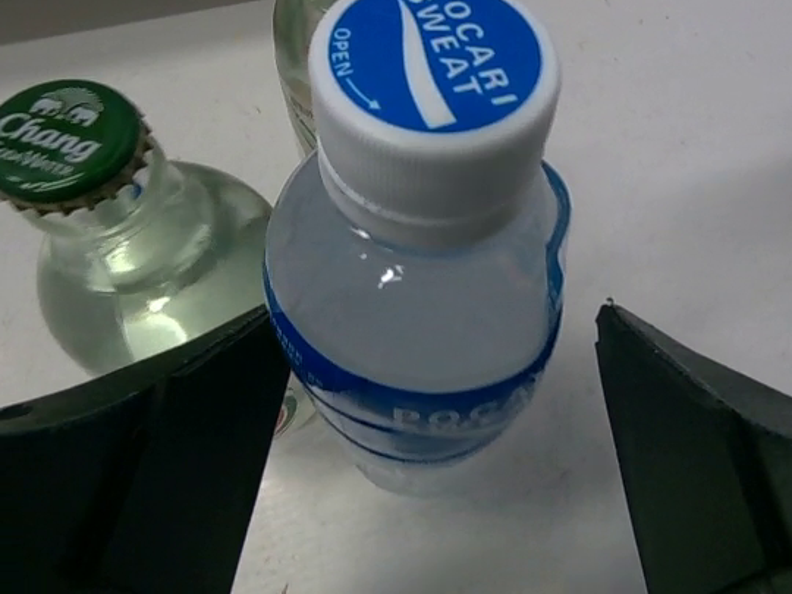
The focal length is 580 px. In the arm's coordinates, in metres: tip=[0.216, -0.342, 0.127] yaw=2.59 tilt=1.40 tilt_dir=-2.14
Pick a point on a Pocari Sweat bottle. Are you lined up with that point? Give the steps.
Pocari Sweat bottle: pixel (427, 258)
Spot straight below the gripper: (444, 313)
Offset right in the image ~ -0.008 m
Offset up in the image ~ -0.019 m (as if seen from straight overhead; perspective puts the point's pixel above the landing spot)
Image right, in the arm's axes = (cos(yaw), sin(yaw)) = (cos(2.59), sin(2.59)) = (-0.852, 0.524)
Image up, in the arm's axes = (-sin(yaw), cos(yaw)) = (-0.524, -0.852)
Move = offset right * image right + offset up * image up = -0.008 * (-0.852, 0.524) + (-0.019) * (-0.524, -0.852) = (0.017, 0.012) m
New position = tip + move = (0.216, -0.342) + (0.017, 0.012) = (0.233, -0.330) m
Length of the move = sqrt(0.017**2 + 0.012**2) = 0.021 m
Lined up (within 0.02 m)? 0.021 >= 0.02, so no
